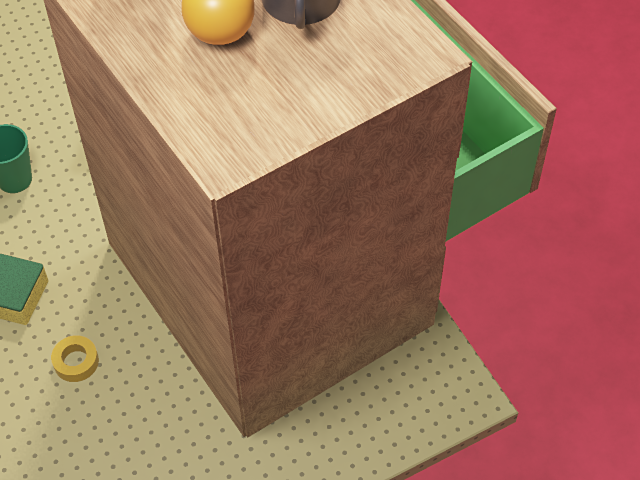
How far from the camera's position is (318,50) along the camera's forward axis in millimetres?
1189

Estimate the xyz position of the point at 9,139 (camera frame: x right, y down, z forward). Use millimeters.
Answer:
(-435, -141, 1695)

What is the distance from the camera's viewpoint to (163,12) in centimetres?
122.0

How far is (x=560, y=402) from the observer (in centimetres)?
234.0

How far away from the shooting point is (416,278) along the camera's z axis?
145.2 centimetres

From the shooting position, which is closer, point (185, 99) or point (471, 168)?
point (185, 99)

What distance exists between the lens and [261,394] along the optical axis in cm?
143.1

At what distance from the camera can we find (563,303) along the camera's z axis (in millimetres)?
2466

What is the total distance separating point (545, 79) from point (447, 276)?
1.970 feet

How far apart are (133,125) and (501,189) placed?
469mm

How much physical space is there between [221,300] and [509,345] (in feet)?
4.176

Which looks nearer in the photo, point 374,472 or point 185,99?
point 185,99

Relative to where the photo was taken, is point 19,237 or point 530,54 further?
point 530,54

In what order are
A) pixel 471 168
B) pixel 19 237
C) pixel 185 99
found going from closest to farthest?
pixel 185 99 < pixel 471 168 < pixel 19 237

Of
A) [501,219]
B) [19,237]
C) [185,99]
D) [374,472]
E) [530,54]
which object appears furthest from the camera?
[530,54]

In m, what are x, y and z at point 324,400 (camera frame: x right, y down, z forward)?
(0.006, 0.202, 1.525)

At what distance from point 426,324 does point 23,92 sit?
715mm

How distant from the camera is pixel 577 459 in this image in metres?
2.273

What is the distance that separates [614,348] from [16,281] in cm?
129.4

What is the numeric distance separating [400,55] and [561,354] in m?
1.343

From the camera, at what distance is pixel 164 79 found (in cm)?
116.9

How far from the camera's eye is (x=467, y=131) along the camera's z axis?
1538mm

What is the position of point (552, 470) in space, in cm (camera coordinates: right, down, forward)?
(43.5, 43.1, 226.1)
